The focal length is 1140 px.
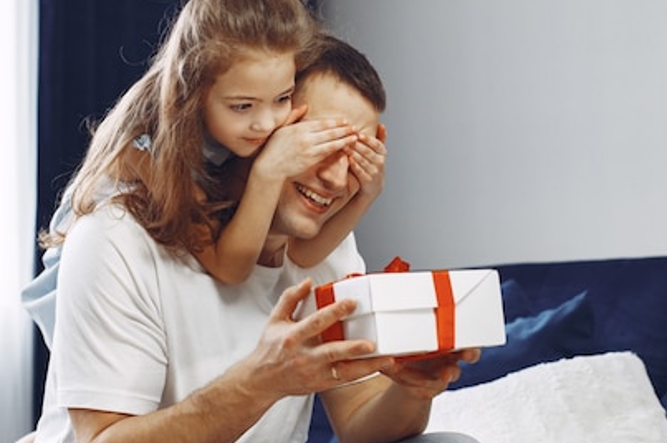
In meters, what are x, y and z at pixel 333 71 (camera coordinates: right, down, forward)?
(0.00, -0.20, 1.54)

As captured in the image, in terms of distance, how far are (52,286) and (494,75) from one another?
1496 millimetres

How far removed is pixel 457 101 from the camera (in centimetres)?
322

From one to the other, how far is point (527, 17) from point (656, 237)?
2.36ft

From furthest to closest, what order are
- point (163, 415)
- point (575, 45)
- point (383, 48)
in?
1. point (383, 48)
2. point (575, 45)
3. point (163, 415)

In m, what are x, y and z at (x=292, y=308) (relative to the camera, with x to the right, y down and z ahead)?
(-0.04, 0.09, 1.23)

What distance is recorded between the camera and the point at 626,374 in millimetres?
1986

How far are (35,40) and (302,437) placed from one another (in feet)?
6.95

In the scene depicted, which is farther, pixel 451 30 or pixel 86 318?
pixel 451 30

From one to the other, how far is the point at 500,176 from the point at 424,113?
1.34ft

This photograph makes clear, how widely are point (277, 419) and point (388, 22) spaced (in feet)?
7.33

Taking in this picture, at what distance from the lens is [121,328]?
1323mm

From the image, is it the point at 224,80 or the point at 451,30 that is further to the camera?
the point at 451,30

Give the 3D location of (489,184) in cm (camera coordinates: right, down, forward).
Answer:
(42, -10, 308)

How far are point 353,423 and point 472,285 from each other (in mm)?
324

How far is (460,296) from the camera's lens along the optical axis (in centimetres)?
126

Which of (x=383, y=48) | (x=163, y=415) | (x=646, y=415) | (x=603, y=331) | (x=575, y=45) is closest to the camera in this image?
(x=163, y=415)

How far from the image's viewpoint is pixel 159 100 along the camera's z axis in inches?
57.5

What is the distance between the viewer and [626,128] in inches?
105

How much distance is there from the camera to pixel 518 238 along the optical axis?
9.76ft

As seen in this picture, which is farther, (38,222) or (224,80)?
(38,222)

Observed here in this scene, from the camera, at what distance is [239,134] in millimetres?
1448

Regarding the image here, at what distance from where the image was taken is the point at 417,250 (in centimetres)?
338
